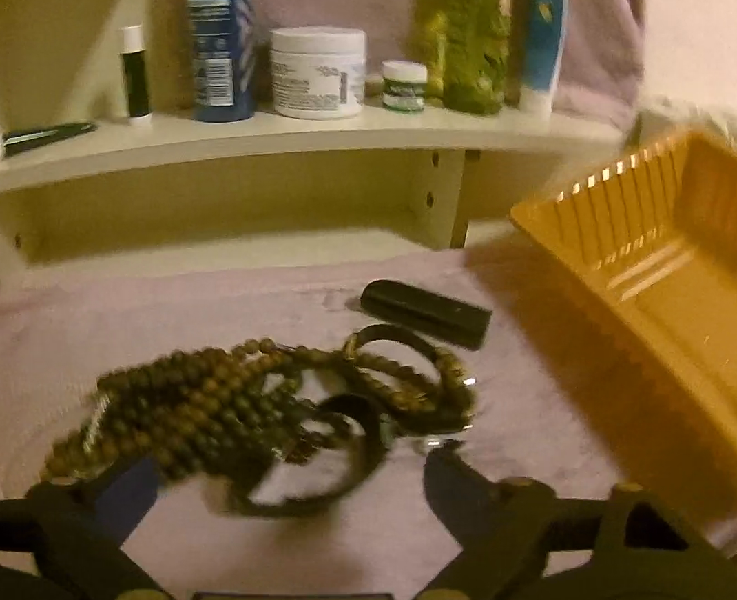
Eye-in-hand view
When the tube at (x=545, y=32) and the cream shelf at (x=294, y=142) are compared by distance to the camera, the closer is the cream shelf.
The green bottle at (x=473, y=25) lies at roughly 0.320 meters from the camera.
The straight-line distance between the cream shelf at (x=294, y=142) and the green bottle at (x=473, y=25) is 0.157 meters.
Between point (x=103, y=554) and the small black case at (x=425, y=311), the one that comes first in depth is point (x=103, y=554).
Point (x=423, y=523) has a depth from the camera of 0.188 meters.
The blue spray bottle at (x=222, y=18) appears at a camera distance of 0.266 meters.
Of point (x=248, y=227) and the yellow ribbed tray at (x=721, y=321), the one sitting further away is point (x=248, y=227).
